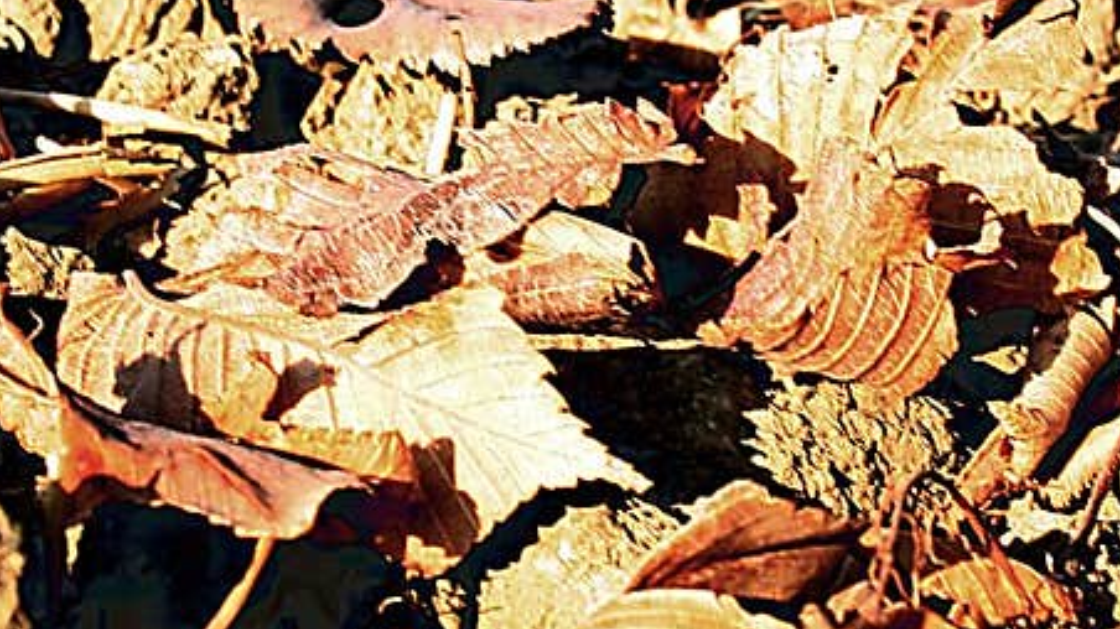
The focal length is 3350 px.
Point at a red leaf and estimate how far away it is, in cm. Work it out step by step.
Location: (196, 471)
Edges: (55, 439), (372, 498)
Apparent span = sqrt((372 - 55)**2 + (498 - 439)**2) = 322 px
True span ~ 3.6 cm
Distance = focal length * true span / apparent span = 3350 * 3.6 / 322 = 37.5 cm
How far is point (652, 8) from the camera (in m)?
0.471
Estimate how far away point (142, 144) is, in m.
0.435
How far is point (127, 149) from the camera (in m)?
0.433
